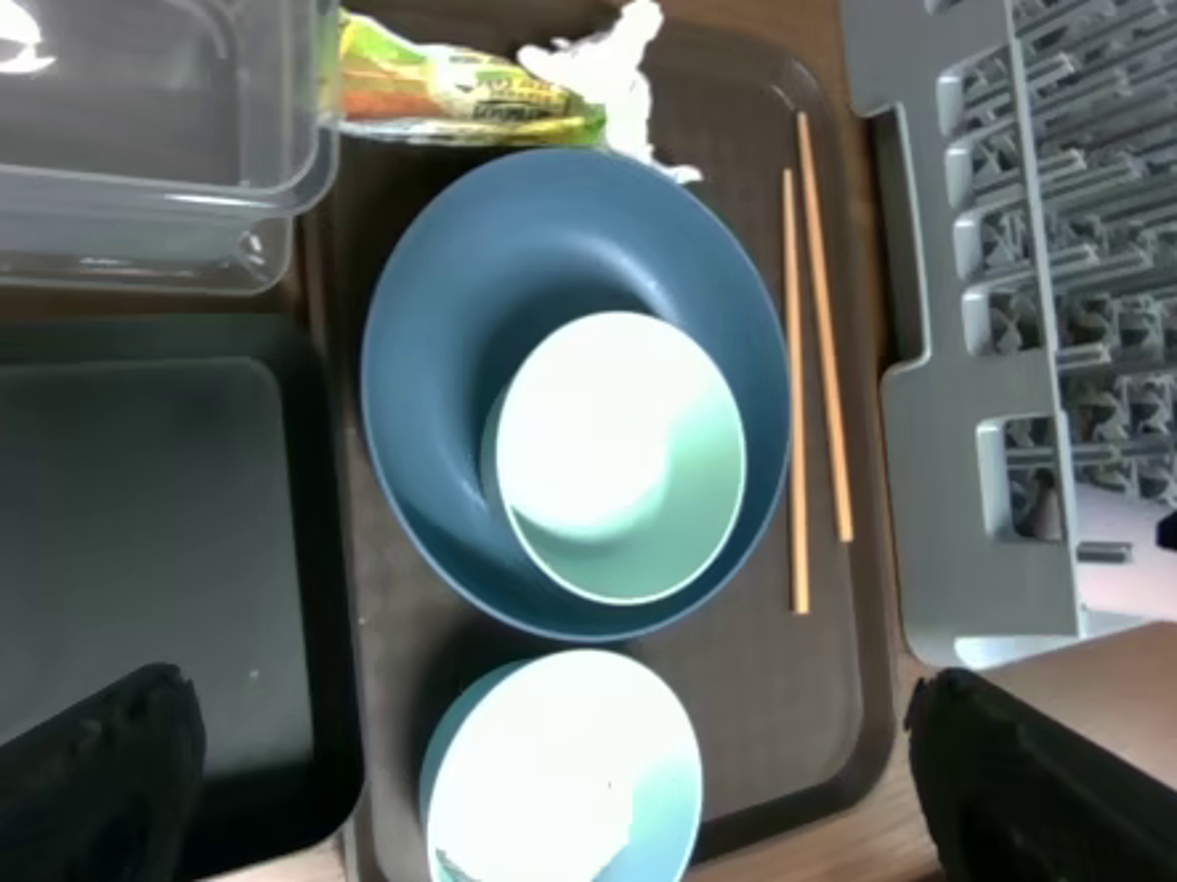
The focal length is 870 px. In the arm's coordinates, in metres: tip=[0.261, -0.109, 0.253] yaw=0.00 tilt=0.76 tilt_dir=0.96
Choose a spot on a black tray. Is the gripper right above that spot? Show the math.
Black tray: pixel (19, 506)
Where the gripper would land: (214, 582)
Error right in the image ≈ -0.066 m
Error up in the image ≈ 0.026 m
Image right, in the arm's axes = (cos(yaw), sin(yaw)) = (cos(0.00), sin(0.00)) = (1.000, 0.000)
Image up, in the arm's axes = (-sin(yaw), cos(yaw)) = (0.000, 1.000)
Move = error right × image right + error up × image up = -0.066 × (1.000, 0.000) + 0.026 × (0.000, 1.000) = (-0.066, 0.026) m
Goal = tip + move = (0.261, -0.109) + (-0.066, 0.026) = (0.195, -0.083) m
Distance to move = √((-0.066)² + 0.026²) = 0.071 m
Lined up (within 0.02 m)? 0.071 ≥ 0.02, so no
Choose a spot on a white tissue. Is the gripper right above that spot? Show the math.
White tissue: pixel (591, 65)
Where the gripper would land: (214, 582)
Error right in the image ≈ 0.136 m
Error up in the image ≈ 0.224 m
Image right, in the arm's axes = (cos(yaw), sin(yaw)) = (cos(0.00), sin(0.00)) = (1.000, 0.000)
Image up, in the arm's axes = (-sin(yaw), cos(yaw)) = (0.000, 1.000)
Move = error right × image right + error up × image up = 0.136 × (1.000, 0.000) + 0.224 × (0.000, 1.000) = (0.136, 0.224) m
Goal = tip + move = (0.261, -0.109) + (0.136, 0.224) = (0.397, 0.115) m
Distance to move = √(0.136² + 0.224²) = 0.262 m
Lined up (within 0.02 m)? 0.262 ≥ 0.02, so no
